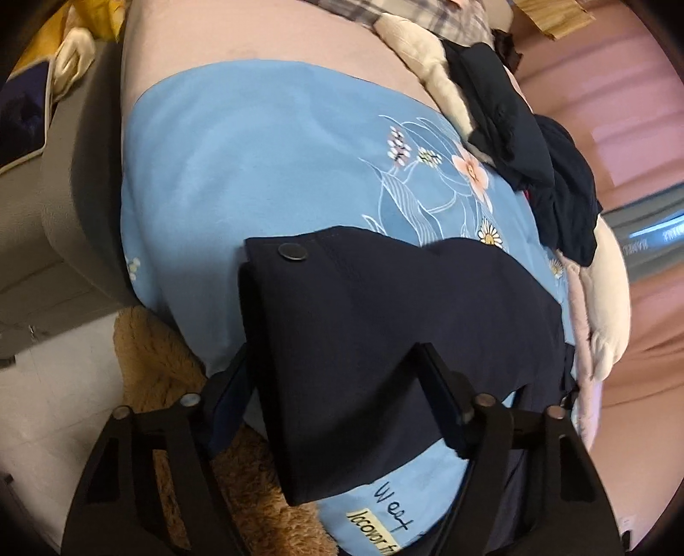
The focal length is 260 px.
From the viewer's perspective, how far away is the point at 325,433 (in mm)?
85

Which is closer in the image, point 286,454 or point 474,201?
point 286,454

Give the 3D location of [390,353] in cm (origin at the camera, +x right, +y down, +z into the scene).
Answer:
(2.0, 3.0, 10.3)

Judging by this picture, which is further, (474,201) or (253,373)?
(474,201)

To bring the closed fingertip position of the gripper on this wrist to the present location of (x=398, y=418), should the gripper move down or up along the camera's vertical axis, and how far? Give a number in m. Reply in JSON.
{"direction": "down", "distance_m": 0.027}

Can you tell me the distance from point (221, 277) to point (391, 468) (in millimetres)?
122

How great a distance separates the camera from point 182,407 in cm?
6.6

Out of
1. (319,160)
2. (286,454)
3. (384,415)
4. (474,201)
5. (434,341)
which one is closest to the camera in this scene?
(286,454)

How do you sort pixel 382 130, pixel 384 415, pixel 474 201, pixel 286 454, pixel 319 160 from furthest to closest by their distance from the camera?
1. pixel 474 201
2. pixel 382 130
3. pixel 319 160
4. pixel 384 415
5. pixel 286 454

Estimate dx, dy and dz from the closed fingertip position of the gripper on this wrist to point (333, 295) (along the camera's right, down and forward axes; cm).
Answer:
(-0.3, -2.9, -3.2)

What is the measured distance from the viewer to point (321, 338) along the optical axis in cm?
9.0

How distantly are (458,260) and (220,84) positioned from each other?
0.640ft

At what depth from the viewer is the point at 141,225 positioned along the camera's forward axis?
4.02 inches

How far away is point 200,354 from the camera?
0.098 m

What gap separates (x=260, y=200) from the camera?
11.8cm

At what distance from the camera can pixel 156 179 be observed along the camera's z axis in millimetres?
101

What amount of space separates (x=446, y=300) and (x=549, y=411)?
8.5 centimetres

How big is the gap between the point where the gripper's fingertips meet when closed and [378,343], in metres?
0.034

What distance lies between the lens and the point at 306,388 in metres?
0.082

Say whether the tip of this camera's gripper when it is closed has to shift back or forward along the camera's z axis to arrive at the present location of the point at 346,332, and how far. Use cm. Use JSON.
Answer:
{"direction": "back", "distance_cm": 3.5}

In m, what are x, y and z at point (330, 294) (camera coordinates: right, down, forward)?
(-0.004, 0.005, 0.098)

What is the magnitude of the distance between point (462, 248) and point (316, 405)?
157mm

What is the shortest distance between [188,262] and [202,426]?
0.069m

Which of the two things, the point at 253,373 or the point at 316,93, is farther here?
the point at 316,93

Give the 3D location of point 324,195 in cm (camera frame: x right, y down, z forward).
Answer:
(-0.9, -4.6, 13.8)

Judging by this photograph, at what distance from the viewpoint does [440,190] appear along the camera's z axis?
0.731 feet

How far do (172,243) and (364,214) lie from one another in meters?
0.106
